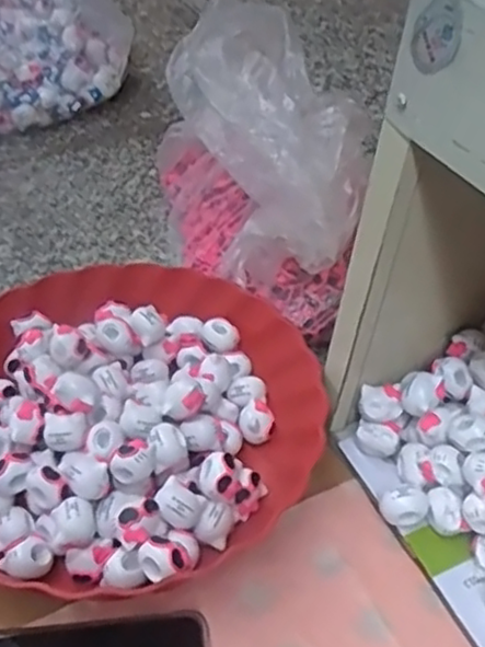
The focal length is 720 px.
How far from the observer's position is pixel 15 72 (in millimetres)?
661

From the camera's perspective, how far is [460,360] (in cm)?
42.2

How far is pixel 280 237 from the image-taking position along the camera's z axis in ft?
1.514

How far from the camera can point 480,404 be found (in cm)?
41.0

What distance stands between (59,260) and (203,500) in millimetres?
262

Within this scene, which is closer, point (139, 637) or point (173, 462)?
point (139, 637)

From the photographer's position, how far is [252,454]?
1.469 feet

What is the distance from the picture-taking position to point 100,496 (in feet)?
1.225

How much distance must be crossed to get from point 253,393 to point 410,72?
228 mm

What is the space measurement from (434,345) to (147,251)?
0.831 feet

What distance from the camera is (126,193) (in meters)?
0.637

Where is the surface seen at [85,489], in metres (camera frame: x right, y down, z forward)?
(-0.082, 0.087, 0.371)

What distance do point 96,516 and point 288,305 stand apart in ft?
0.667

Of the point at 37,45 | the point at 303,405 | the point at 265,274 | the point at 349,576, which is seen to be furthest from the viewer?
the point at 37,45

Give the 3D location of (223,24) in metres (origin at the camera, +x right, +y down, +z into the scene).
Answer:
(-0.013, -0.195, 0.473)

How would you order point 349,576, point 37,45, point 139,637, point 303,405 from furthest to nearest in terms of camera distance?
point 37,45 > point 303,405 > point 349,576 > point 139,637

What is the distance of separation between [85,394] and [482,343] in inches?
9.06

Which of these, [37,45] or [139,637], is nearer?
[139,637]

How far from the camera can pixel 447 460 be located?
0.392m

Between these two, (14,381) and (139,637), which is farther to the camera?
(14,381)

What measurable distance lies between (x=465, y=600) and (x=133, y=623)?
6.76 inches

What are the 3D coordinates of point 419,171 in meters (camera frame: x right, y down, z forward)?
(0.077, -0.066, 0.319)

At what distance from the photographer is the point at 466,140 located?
275mm
